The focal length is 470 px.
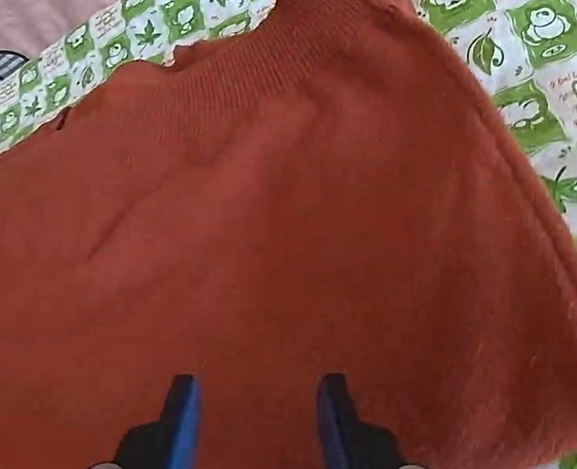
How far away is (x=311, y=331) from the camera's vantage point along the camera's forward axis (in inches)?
6.42

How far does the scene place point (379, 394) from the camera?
13.5 cm

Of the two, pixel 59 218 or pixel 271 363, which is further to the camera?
pixel 59 218

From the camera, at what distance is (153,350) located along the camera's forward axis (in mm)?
193

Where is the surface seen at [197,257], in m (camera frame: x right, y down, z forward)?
(-0.042, 0.010, 0.216)

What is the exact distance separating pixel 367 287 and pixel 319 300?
0.75 inches

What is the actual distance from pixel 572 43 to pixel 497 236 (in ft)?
0.461

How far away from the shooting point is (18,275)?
266 millimetres

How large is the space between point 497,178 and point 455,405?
0.247 ft

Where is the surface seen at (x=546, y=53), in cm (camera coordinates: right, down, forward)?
(13.1, -9.3, 20.0)

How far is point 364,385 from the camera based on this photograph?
139 millimetres

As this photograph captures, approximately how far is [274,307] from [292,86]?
0.136m

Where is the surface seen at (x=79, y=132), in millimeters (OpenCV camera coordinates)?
(-159, -80, 330)

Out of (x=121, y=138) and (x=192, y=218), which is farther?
(x=121, y=138)

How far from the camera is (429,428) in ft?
0.391

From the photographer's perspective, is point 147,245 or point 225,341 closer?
point 225,341

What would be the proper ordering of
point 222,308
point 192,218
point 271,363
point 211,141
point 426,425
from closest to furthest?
point 426,425
point 271,363
point 222,308
point 192,218
point 211,141

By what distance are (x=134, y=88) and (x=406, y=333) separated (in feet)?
0.909

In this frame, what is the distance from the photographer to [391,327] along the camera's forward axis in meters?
0.146

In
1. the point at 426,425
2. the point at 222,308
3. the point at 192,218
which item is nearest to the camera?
the point at 426,425

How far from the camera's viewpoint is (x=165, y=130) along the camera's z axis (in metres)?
0.286

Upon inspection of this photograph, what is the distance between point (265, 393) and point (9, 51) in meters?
0.519

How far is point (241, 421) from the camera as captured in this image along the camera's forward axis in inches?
6.03
